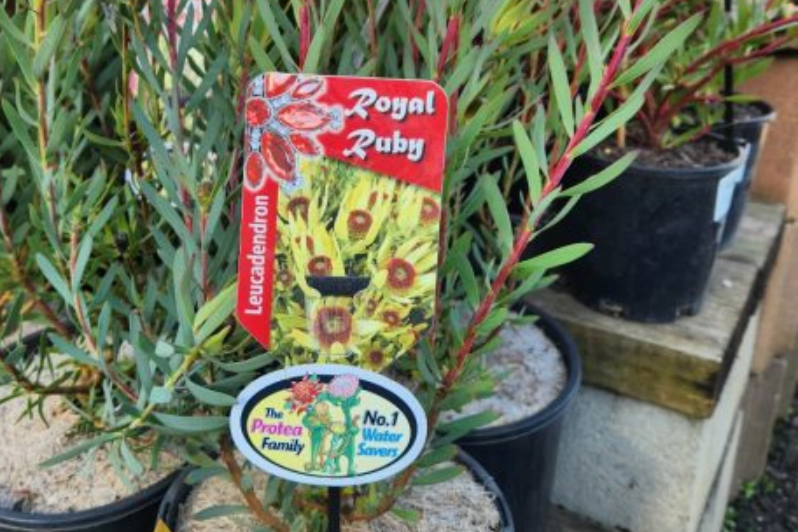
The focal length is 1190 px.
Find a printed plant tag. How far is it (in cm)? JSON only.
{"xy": [340, 214], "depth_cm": 54.7}
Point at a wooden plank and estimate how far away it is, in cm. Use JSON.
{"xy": [685, 342], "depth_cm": 90.3}
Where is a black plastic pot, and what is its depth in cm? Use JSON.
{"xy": [529, 457], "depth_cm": 80.7}
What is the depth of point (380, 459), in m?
0.564
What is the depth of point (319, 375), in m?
0.558
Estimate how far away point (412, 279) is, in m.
0.553
